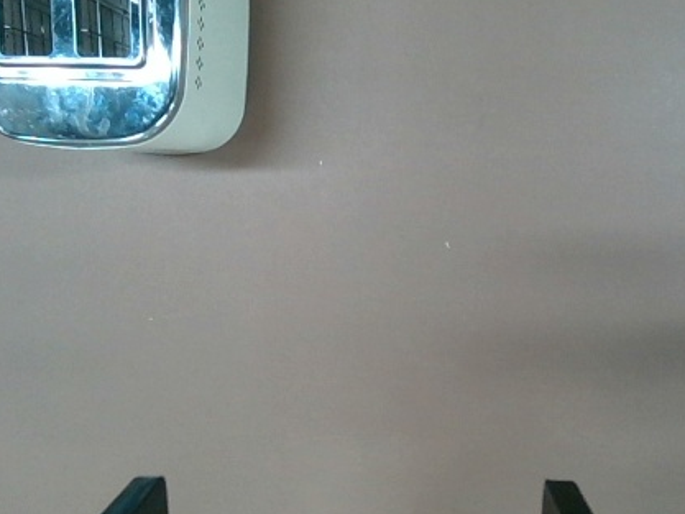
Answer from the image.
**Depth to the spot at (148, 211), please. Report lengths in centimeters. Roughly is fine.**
62

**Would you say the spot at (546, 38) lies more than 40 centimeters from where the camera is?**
Yes.

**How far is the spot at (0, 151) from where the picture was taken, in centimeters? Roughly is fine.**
63

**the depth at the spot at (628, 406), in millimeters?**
593

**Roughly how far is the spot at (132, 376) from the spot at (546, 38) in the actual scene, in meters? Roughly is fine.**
0.51

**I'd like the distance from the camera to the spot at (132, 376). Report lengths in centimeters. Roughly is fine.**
65

